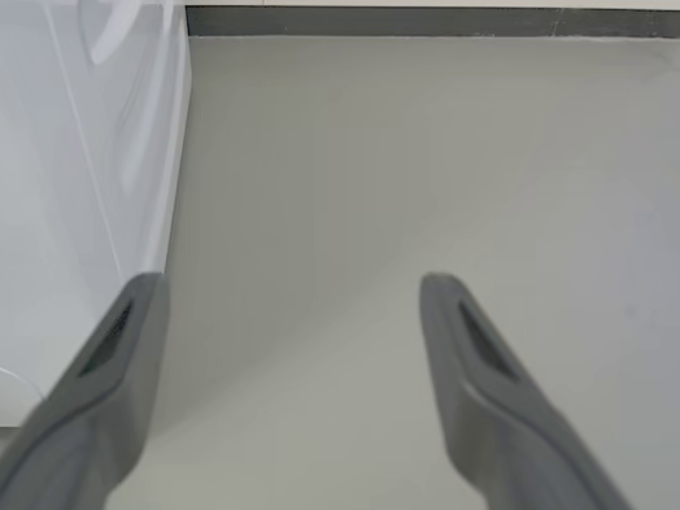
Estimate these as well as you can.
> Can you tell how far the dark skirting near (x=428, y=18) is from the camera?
approx. 877 mm
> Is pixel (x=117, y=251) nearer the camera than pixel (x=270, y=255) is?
yes
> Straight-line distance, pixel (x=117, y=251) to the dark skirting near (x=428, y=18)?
approx. 630 mm
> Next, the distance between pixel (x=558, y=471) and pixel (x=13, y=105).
approx. 240 mm
